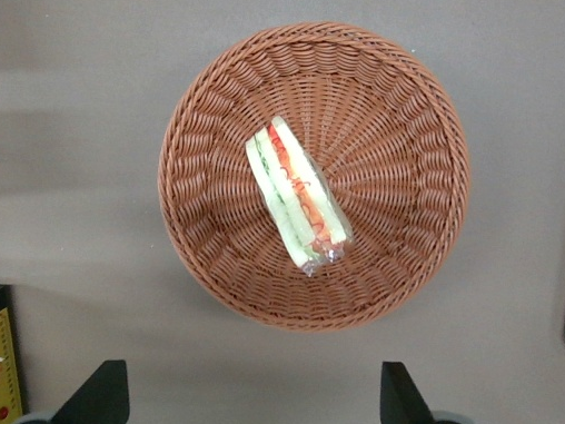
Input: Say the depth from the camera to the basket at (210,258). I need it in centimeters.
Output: 44.4 cm or so.
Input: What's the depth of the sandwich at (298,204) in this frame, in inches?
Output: Roughly 14.2 in.
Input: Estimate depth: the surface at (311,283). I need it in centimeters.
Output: 46.8 cm from the camera.
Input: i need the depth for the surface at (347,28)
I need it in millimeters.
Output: It's about 376 mm away.
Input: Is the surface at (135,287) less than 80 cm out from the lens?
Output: yes
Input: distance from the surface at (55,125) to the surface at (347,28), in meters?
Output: Approximately 0.316 m.
